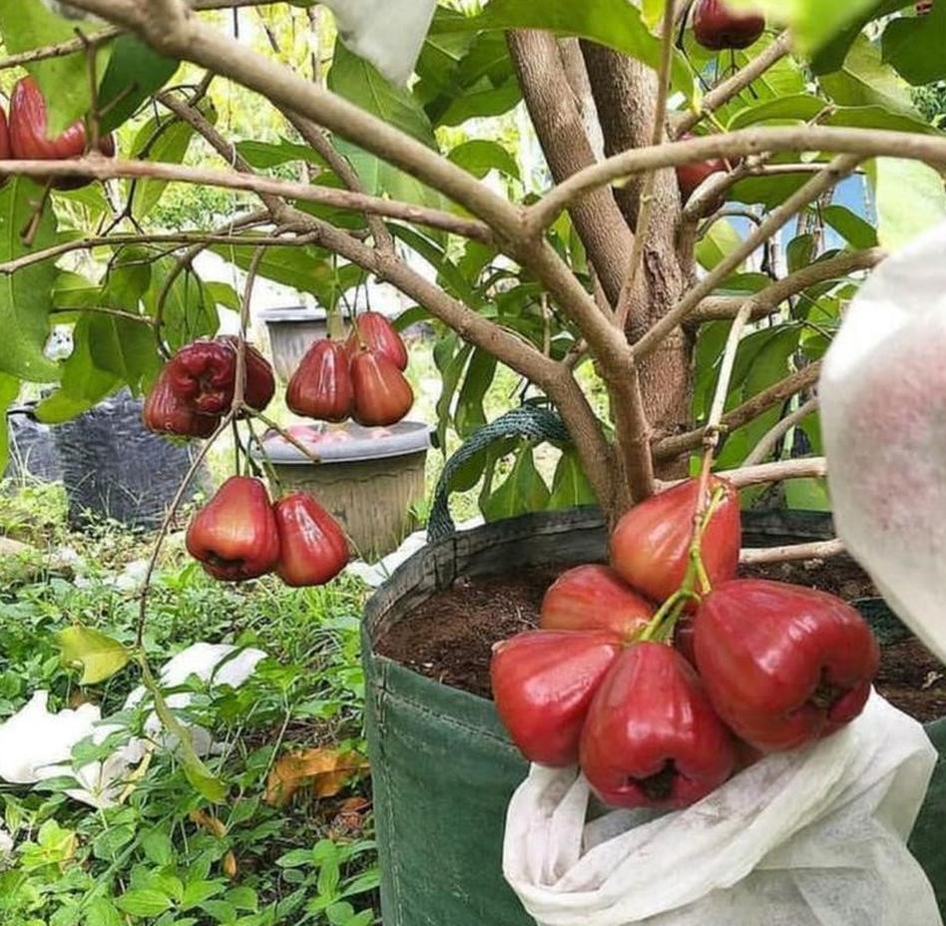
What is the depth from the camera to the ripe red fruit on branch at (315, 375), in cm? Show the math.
Edges: (325, 338), (325, 421)
True size across the view ≈ 7.1 cm
Apparent size = 421 - 338 = 83 px
Focal length ≈ 1170 px
Depth = focal length × true size / apparent size = 1170 × 7.1 / 83 = 100.1 cm
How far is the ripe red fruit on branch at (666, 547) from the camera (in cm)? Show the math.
Edges: (610, 538), (741, 539)
True size across the view ≈ 6.3 cm
Apparent size = √((741 - 610)² + (539 - 538)²) = 131 px
Depth = focal length × true size / apparent size = 1170 × 6.3 / 131 = 56.3 cm
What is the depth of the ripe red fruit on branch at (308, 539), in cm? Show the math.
Edges: (300, 491), (300, 587)
True size across the view ≈ 7.2 cm
Apparent size = 587 - 491 = 96 px
Depth = focal length × true size / apparent size = 1170 × 7.2 / 96 = 87.8 cm
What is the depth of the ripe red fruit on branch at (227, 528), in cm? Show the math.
Edges: (233, 475), (233, 581)
True size across the view ≈ 7.7 cm
Apparent size = 581 - 475 = 106 px
Depth = focal length × true size / apparent size = 1170 × 7.7 / 106 = 85.0 cm
